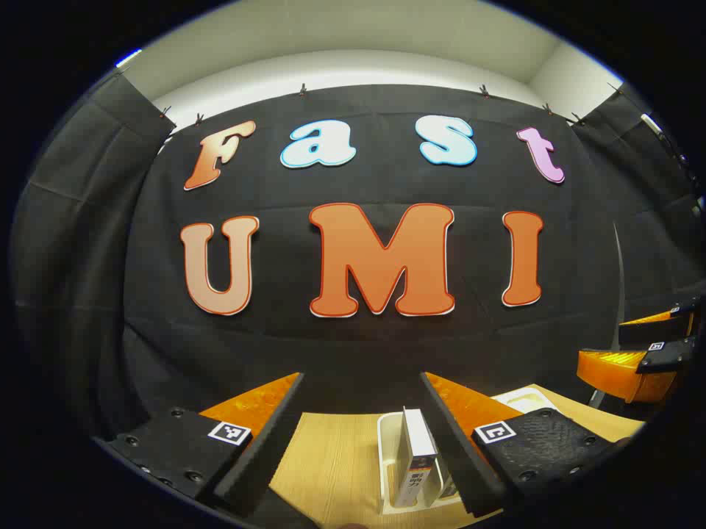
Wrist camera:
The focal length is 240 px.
point (x=539, y=306) depth from viewpoint (centimeters) = 53.4
greater camera distance (point (x=178, y=303), point (x=532, y=256)) = point (x=178, y=303)
distance point (x=546, y=212) to point (x=539, y=306) (centimeters) = 33.0
estimated depth of point (x=293, y=241) (centimeters) = 59.6
